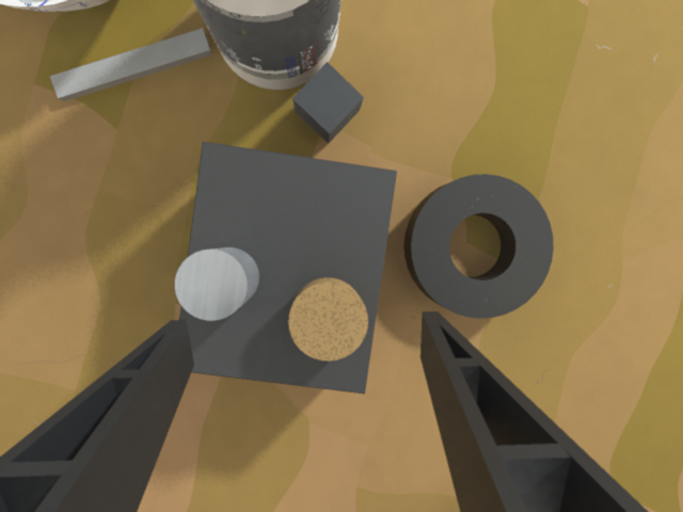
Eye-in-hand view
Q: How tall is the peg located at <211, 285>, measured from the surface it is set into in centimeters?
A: approx. 3.0 cm
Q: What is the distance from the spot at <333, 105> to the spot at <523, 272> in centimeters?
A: approx. 11.8 cm
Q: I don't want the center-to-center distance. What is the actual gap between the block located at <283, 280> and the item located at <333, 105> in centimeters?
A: approx. 1.7 cm
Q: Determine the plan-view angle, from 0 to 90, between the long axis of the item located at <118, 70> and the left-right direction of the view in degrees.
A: approx. 18 deg
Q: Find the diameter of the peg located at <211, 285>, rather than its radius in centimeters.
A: approx. 2.3 cm
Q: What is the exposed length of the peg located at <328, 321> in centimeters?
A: approx. 1.8 cm
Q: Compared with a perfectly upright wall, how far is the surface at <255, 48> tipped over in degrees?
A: approx. 0 deg
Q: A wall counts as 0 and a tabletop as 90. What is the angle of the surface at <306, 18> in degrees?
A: approx. 0 deg
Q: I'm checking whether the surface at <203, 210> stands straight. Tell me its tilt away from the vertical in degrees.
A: approx. 90 deg
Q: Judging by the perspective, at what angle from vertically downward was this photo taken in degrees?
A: approx. 4 deg
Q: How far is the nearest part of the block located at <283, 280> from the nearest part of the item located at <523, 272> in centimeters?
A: approx. 1.7 cm
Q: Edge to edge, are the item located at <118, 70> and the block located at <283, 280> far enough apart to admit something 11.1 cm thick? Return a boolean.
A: false
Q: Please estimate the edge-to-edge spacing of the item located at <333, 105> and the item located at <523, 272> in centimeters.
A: approx. 5.4 cm
